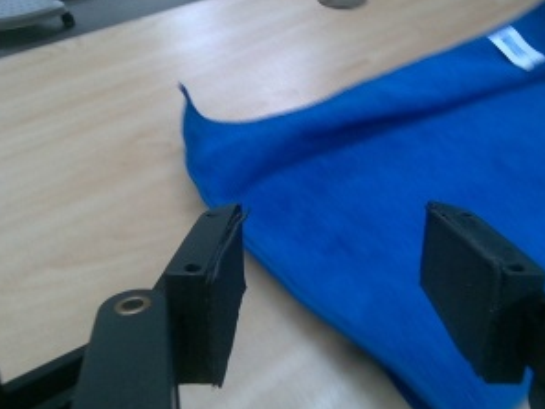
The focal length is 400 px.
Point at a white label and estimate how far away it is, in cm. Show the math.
Pixel: (525, 57)
Endpoints: (498, 32), (535, 65)
Size in the image = √((535 − 498)² + (65 − 32)²) = 50 px
Real size ≈ 3.5 cm
Distance = focal length × real size / size in the image = 400 × 3.5 / 50 = 28.0 cm
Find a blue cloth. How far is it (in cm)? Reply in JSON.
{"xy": [542, 145], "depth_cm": 24.4}
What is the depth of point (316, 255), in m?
0.194
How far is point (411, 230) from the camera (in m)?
0.203
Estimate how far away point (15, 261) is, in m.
0.195
